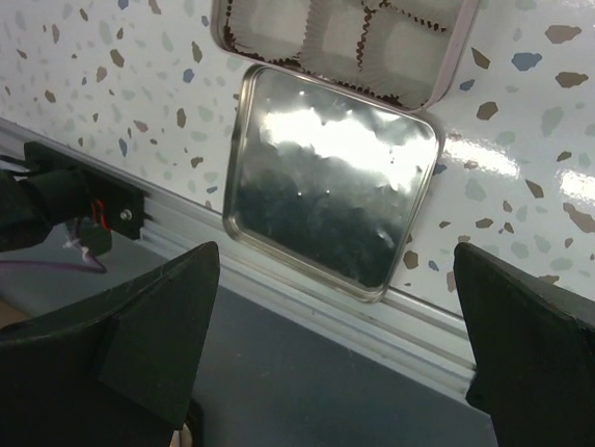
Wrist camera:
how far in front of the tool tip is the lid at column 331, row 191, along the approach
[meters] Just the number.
0.169

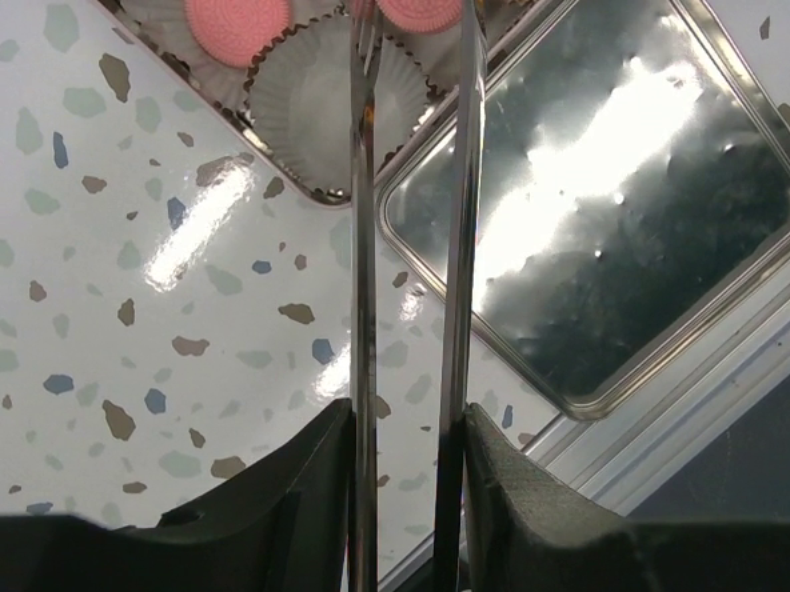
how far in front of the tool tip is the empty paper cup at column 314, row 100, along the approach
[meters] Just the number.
0.158

